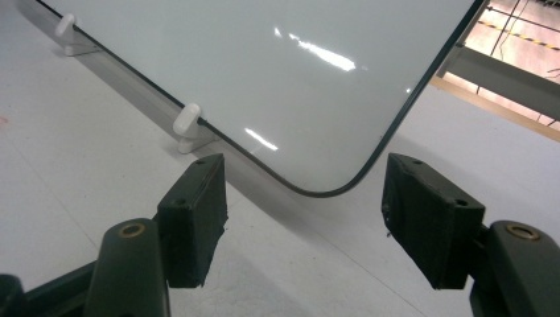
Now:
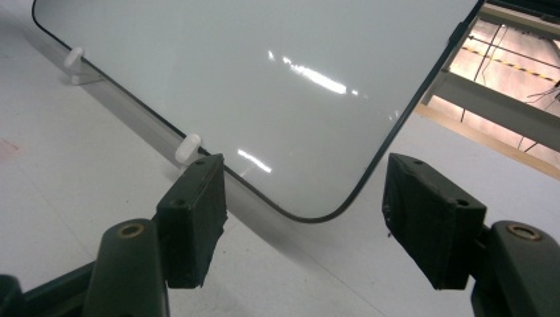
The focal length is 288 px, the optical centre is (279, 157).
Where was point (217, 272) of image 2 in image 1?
[219, 250]
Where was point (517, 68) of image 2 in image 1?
[536, 42]
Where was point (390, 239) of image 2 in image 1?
hidden
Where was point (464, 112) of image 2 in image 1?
[478, 90]
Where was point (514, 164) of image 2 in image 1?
[538, 138]
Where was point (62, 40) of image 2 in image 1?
[53, 8]
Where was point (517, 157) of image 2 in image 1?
[540, 131]
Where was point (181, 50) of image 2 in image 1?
[177, 13]
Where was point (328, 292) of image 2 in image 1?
[338, 271]
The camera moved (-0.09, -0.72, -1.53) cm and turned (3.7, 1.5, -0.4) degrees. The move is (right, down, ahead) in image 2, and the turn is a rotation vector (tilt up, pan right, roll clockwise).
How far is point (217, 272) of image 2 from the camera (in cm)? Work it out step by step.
In image 1: (219, 250)
Lens distortion: small
Corrected for the turn = (219, 250) rotated by (-3.7, -1.5, 0.4) degrees = (209, 271)
Shift in x = 209 - 217 = -8 px, too small to triangulate
Depth: about 16.7 cm
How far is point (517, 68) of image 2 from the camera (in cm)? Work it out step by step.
In image 1: (536, 42)
Lens distortion: small
Corrected for the turn = (536, 42) rotated by (-3.7, -1.5, 0.4) degrees = (518, 67)
Shift in x = 518 - 517 = 1 px, too small to triangulate
Depth: about 256.0 cm
